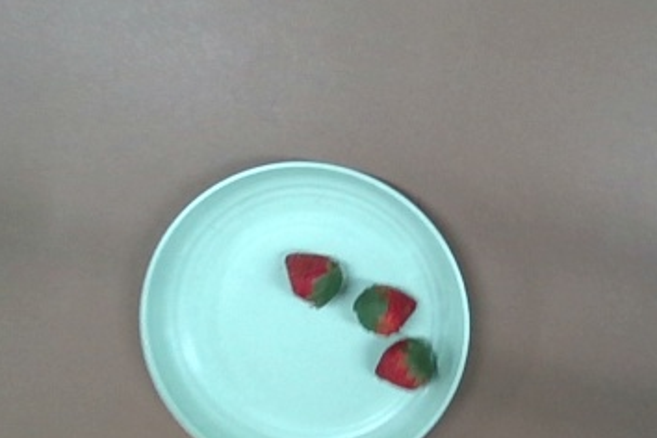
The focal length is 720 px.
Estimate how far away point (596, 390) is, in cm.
46.4
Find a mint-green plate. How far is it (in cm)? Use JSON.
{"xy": [266, 375], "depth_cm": 46.2}
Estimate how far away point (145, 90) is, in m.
0.428
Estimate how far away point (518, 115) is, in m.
0.426
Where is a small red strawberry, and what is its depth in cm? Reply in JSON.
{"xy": [385, 307], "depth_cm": 42.5}
